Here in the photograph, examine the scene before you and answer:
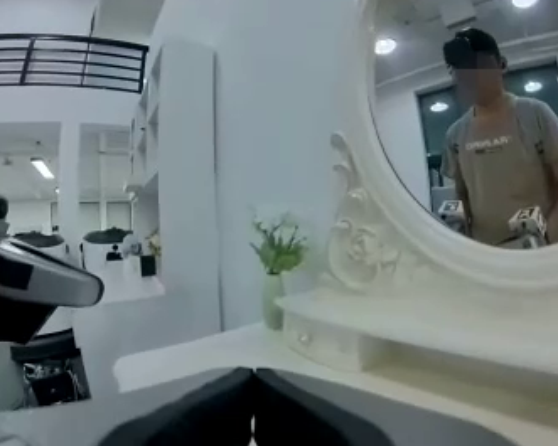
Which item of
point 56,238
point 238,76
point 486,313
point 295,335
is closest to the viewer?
point 486,313

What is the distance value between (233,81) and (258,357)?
1017 millimetres

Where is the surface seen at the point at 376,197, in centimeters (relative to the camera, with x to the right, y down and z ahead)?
(17.4, -4.6, 44.5)

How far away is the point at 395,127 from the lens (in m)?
0.459

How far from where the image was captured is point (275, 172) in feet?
2.530

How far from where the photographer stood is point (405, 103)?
44.0cm

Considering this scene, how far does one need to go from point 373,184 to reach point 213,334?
97.1 cm

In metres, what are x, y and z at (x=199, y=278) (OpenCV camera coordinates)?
(-0.342, 0.240, 1.048)

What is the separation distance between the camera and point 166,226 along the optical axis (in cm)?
96.9

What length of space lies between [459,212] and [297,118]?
18.99 inches

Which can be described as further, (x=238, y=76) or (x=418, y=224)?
(x=238, y=76)

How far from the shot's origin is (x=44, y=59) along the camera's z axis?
2.191 metres

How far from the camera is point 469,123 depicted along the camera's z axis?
1.174ft

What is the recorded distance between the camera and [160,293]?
0.960m

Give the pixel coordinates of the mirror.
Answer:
(523, 100)

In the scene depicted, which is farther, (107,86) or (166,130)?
(107,86)

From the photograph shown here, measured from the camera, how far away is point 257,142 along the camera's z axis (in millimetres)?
852

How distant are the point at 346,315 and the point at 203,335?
879mm
